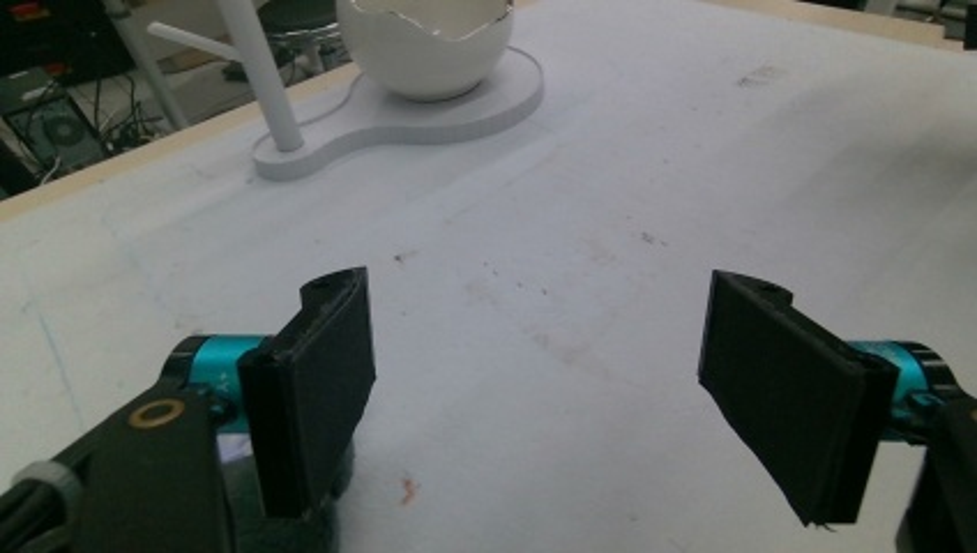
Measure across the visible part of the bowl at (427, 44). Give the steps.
True span ≈ 11.6 cm
Edges: (349, 50), (503, 50)
Span in pixels = 503 - 349 = 154 px
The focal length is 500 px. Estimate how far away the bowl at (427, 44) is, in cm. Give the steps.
Distance from the camera = focal length · true span / span in pixels = 500 · 11.6 / 154 = 37.7 cm
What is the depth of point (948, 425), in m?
0.063
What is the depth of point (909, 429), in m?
0.069
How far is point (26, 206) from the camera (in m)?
0.362
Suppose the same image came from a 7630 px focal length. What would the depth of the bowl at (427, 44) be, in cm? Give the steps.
Distance from the camera = focal length · true span / span in pixels = 7630 · 11.6 / 154 = 574.7 cm
